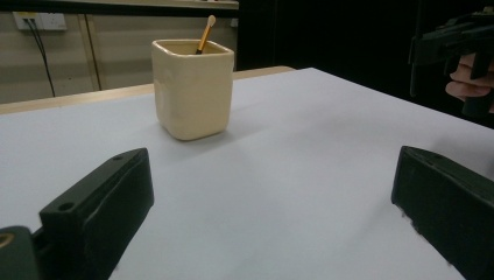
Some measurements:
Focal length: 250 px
Is the gripper opening of 8.8in too narrow to fit around the cream square cup? nope
Relative to the cream square cup at column 192, row 88, how far left/right, up/down and forward/back is the wooden stick at column 205, row 34, using the camera's directions? In inches, please. Positive means right and down and forward. 0, -3, 2
